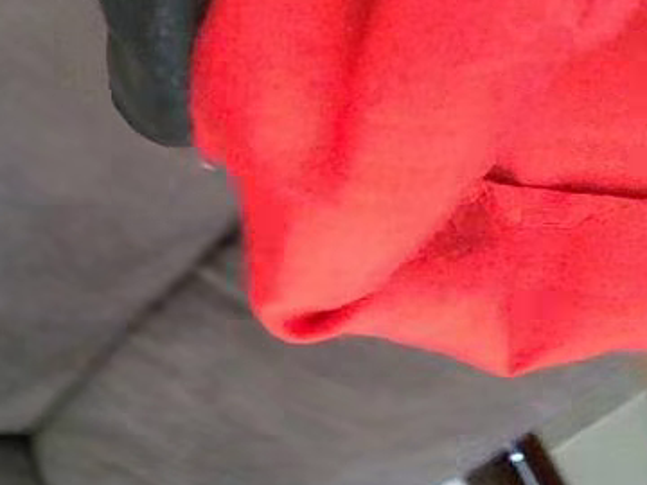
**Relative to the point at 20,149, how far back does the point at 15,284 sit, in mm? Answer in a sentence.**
My estimate is 81 millimetres.

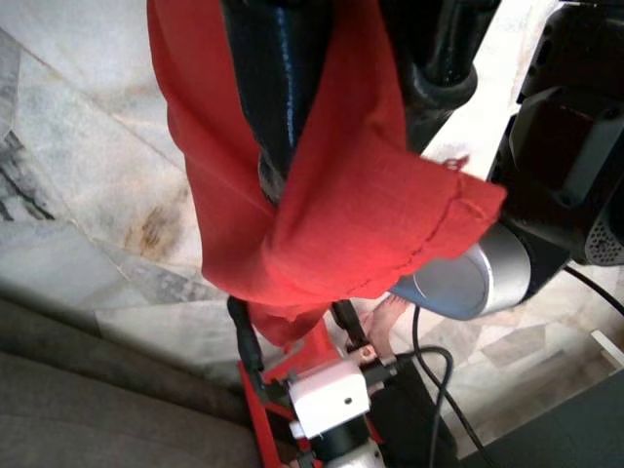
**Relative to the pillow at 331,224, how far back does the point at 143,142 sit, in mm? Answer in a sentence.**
My estimate is 749 millimetres.

